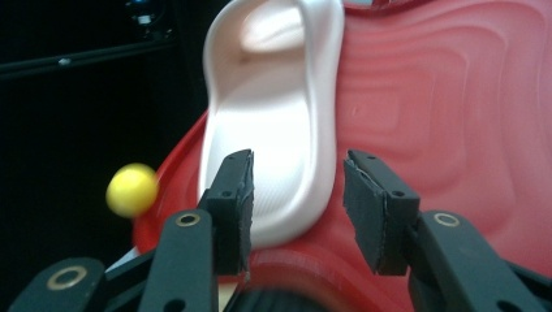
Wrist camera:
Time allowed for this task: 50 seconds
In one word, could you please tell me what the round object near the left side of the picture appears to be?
Ball
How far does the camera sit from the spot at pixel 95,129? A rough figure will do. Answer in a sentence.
The distance between the camera and the spot at pixel 95,129 comes out to 1.03 metres.
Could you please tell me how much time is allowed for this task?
The time allowed for this task is 50 seconds.
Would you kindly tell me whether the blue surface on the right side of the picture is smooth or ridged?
It's red, not blue, and ridged.
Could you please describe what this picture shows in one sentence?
A black two-fingered gripper is held over a white, slipper-shaped object on a ridged red surface, with a small yellow ball to the left and a dark background.
